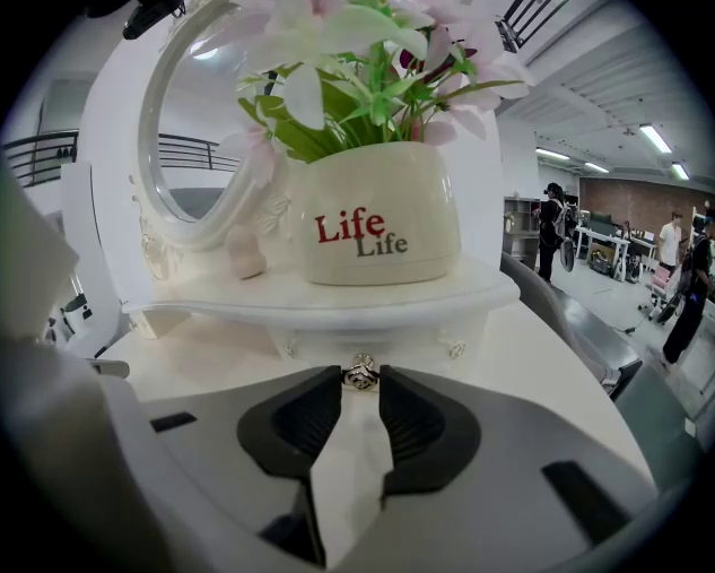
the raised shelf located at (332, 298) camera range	9.7 centimeters
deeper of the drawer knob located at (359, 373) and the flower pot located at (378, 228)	The drawer knob
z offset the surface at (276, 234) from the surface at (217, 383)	6.6 centimeters
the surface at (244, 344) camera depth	21.1 centimeters
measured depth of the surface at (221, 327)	26.0 centimeters
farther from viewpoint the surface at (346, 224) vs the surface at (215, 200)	The surface at (215, 200)
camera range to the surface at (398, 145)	6.9 centimeters
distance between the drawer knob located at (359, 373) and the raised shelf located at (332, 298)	5.5 centimeters
